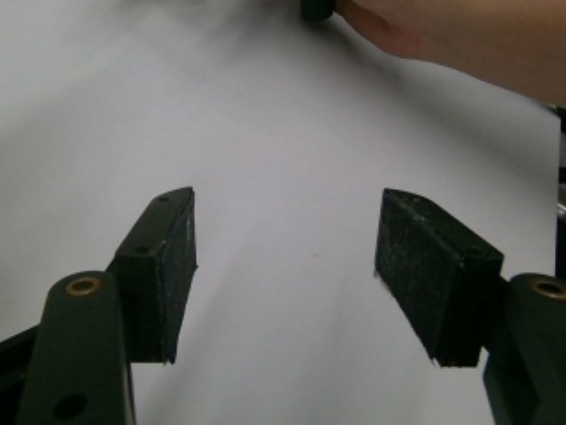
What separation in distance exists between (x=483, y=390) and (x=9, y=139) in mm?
267

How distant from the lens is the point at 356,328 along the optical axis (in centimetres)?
19.4

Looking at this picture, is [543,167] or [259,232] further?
[543,167]

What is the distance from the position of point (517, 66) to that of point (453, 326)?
8.79 inches

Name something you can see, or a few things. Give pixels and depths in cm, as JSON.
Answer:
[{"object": "bare white sheet", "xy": [282, 160], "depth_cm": 22.5}]

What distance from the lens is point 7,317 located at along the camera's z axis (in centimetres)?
14.1

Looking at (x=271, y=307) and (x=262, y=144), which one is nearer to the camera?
(x=271, y=307)

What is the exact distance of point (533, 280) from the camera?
0.245 ft

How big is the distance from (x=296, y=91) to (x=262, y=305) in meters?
0.146

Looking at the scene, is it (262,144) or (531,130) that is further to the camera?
(531,130)

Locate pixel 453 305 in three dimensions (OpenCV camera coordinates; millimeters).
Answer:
(33, 18, 77)

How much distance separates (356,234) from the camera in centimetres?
22.0

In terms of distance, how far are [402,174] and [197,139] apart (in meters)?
0.133

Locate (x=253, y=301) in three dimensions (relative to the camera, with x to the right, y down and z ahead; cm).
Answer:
(-1.4, 4.2, 18.1)

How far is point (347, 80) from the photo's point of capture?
0.278 meters

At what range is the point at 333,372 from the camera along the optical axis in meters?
0.179

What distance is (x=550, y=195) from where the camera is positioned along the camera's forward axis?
0.299 m

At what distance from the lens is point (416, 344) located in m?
0.202
